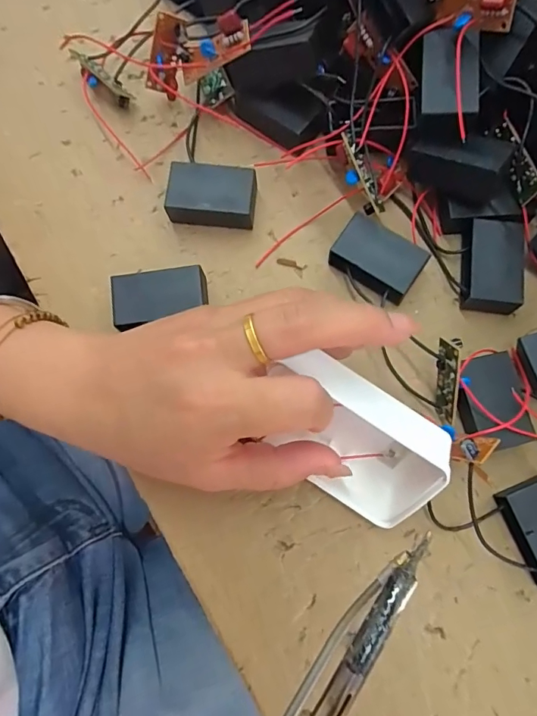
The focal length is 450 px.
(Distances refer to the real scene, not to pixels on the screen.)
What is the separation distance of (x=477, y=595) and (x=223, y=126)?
0.300 meters

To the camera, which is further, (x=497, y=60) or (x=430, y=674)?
(x=497, y=60)

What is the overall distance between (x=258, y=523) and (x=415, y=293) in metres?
0.151

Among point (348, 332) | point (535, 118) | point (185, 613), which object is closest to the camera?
point (348, 332)

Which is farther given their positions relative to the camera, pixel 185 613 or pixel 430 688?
pixel 185 613

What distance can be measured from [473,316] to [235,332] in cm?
15.3

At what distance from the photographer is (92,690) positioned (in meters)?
0.333

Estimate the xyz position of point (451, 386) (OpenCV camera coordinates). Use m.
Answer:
(0.091, 0.015, 0.212)

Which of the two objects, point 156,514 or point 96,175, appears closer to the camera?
point 156,514

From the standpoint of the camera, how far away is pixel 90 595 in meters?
0.350

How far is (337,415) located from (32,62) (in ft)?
0.979

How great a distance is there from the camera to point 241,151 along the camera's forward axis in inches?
11.22

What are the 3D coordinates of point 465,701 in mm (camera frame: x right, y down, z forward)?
(93, 162, 195)

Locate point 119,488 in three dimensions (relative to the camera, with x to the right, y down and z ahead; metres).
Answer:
(-0.134, 0.121, 0.417)

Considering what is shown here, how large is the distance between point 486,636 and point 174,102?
343mm

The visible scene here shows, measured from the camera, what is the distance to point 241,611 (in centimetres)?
21.3

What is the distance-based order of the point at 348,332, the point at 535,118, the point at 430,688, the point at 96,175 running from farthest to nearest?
the point at 96,175, the point at 535,118, the point at 430,688, the point at 348,332

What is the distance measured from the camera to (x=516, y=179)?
0.237 m

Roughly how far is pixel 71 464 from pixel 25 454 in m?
0.035

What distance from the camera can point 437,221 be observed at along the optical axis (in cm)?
25.8

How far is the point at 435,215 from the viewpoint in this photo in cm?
25.8

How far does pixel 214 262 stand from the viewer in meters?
0.264

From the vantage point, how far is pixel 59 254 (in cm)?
27.3
